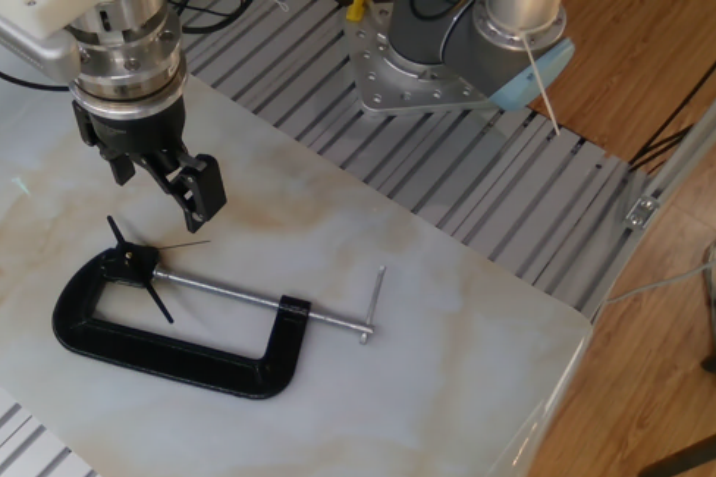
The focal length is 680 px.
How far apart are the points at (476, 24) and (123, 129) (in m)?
0.538
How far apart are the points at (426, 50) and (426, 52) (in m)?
0.004
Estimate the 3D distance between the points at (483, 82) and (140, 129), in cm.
55.5
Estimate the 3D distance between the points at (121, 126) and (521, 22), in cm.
53.0
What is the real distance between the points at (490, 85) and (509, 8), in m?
0.119
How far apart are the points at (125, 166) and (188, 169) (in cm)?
13.4
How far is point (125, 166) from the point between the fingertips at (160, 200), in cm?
4.6
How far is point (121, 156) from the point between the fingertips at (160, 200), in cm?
5.5
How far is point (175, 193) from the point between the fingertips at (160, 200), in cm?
7.7
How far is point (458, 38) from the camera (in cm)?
89.7
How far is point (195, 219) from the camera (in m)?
0.611
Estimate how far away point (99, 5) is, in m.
0.420
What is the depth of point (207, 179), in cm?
55.3
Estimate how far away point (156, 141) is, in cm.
52.7
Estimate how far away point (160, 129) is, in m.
0.520
